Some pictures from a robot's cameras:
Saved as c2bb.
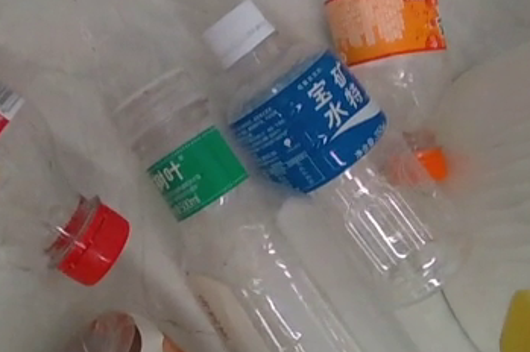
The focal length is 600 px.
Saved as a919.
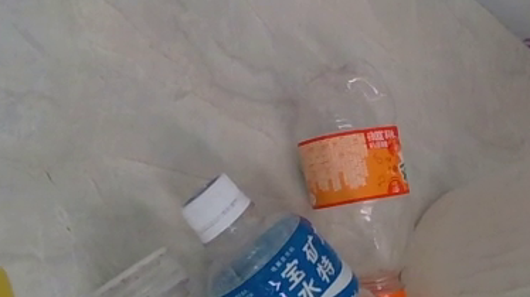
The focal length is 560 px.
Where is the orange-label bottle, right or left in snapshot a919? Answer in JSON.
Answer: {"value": "right"}
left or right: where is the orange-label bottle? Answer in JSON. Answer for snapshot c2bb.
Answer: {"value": "right"}
